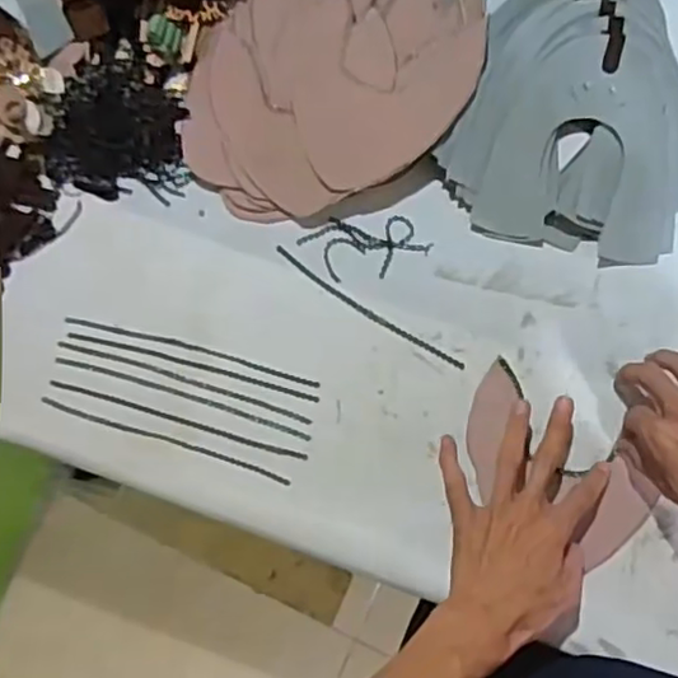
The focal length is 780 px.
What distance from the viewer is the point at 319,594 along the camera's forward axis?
1.45 metres

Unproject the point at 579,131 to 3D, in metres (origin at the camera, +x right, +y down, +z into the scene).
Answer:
(0.195, -0.167, 0.611)

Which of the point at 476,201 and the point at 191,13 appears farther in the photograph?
the point at 191,13

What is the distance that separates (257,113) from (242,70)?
0.144 ft

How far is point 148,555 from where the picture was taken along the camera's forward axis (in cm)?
157.7

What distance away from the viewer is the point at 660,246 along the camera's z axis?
2.006 ft

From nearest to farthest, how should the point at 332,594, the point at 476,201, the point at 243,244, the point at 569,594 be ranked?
the point at 569,594 < the point at 476,201 < the point at 243,244 < the point at 332,594

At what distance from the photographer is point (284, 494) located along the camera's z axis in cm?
65.8

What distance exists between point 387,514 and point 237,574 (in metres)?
0.93

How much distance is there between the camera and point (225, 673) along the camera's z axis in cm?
157.1

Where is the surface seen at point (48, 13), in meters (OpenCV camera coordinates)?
(-0.253, -0.291, 0.761)

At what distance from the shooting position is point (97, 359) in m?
0.73

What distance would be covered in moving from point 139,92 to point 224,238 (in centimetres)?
15.4

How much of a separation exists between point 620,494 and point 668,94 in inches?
12.41

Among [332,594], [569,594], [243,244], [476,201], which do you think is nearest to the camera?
[569,594]

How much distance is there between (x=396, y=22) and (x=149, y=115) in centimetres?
23.4

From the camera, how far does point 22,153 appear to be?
77.2cm

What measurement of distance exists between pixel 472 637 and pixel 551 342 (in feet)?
0.84

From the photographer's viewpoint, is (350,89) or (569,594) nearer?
(569,594)

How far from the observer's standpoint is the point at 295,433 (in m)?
0.67

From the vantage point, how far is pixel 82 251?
0.76 m

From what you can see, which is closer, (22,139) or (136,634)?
(22,139)

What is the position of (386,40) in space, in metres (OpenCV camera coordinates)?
(0.043, -0.253, 0.672)
